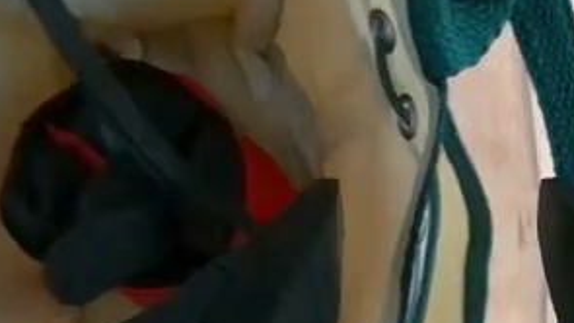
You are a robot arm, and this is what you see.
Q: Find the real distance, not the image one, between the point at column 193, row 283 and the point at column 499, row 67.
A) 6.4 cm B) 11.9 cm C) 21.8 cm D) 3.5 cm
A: C
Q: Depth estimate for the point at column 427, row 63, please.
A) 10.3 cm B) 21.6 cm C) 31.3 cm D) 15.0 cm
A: A
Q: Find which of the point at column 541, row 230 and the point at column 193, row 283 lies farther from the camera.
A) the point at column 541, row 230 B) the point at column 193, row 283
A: A
